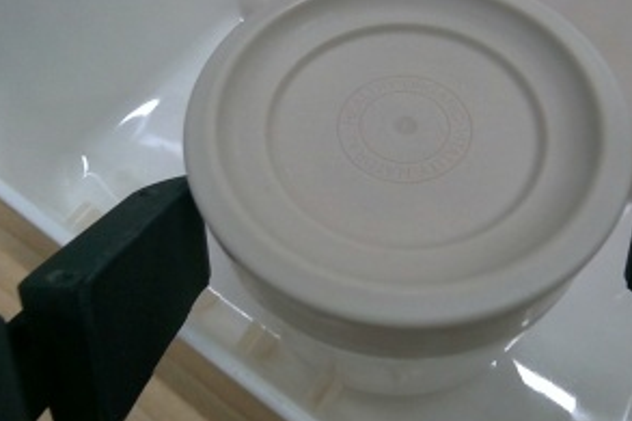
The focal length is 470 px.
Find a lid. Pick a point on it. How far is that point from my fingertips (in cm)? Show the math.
Where the fingertips would meet: at (411, 195), depth ≈ 11.2 cm
Lid: at (408, 141), depth ≈ 8.8 cm
Forward = object depth − fingertip depth = 8.8 − 11.2 = -2.4 cm
Right of the fingertips ≈ -0.2 cm
Down from the fingertips ≈ -1.1 cm
Distance = √(forward² + right² + down²) = √((-2.4)² + (-0.2)² + (-1.1)²) = 2.6 cm
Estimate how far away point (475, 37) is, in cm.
9.9
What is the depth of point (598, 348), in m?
0.145
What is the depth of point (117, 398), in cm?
6.5
